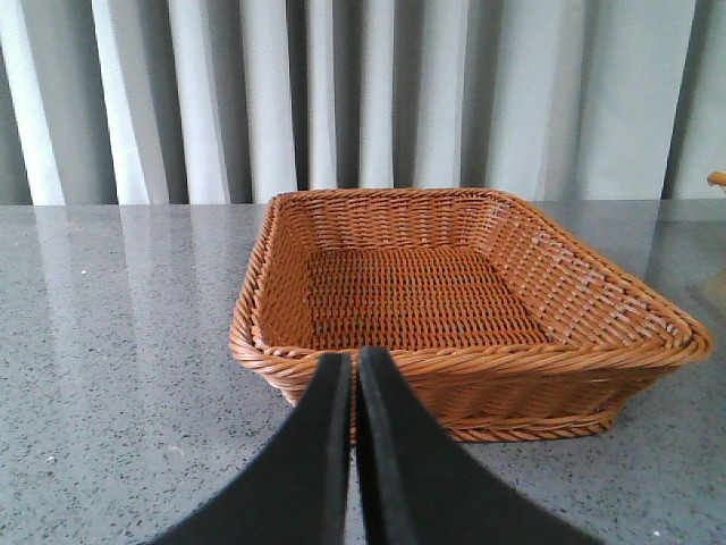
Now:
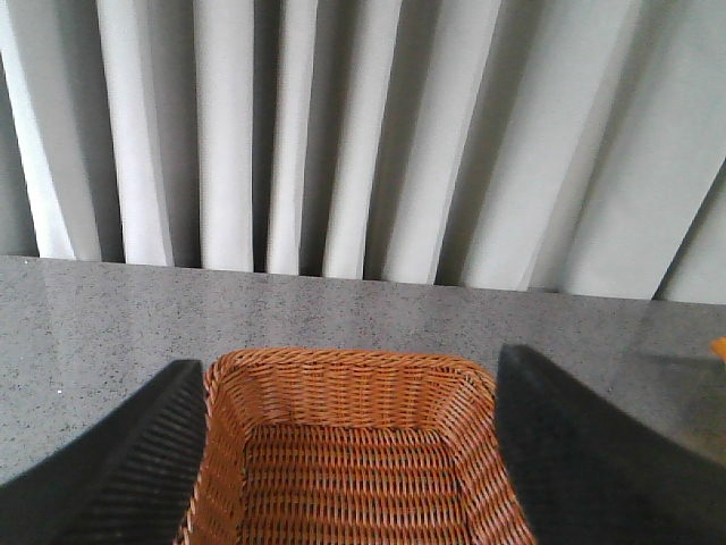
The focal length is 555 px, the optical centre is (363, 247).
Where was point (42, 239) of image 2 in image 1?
[121, 185]
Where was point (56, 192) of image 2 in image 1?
[134, 134]
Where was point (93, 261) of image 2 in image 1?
[162, 203]
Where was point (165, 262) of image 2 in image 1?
[223, 198]
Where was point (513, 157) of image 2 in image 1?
[508, 68]
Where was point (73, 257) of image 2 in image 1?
[146, 198]
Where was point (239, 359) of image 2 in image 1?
[295, 195]
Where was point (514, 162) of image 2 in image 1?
[510, 73]
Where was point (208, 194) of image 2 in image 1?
[256, 132]
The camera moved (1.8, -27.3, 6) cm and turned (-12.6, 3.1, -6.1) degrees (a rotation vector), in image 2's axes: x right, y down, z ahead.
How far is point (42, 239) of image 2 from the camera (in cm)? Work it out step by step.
Same point in image 1: (121, 185)
Lens distortion: small
Corrected for the turn = (121, 185) rotated by (12.6, -3.1, 6.1) degrees = (85, 23)
Shift in y = 23 - 239 = -216 px
Pixels from centre = 23 - 247 = -224 px
Depth = (focal length × move down - pixels from centre × move ahead) / shift = (555 × (-27.3) - (-224) × 6) / (-216) = (-15151.5 - (-1344)) / (-216) = -13807.5 / (-216) = 63.9 cm
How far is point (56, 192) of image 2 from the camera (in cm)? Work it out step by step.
Same point in image 1: (134, 134)
Lens distortion: small
Corrected for the turn = (134, 134) rotated by (12.6, -3.1, 6.1) degrees = (100, -35)
Shift in y = -35 - 192 = -227 px
Pixels from centre = -35 - 247 = -282 px
Depth = (focal length × move down - pixels from centre × move ahead) / shift = (555 × (-27.3) - (-282) × 6) / (-227) = (-15151.5 - (-1692)) / (-227) = -13459.5 / (-227) = 59.3 cm
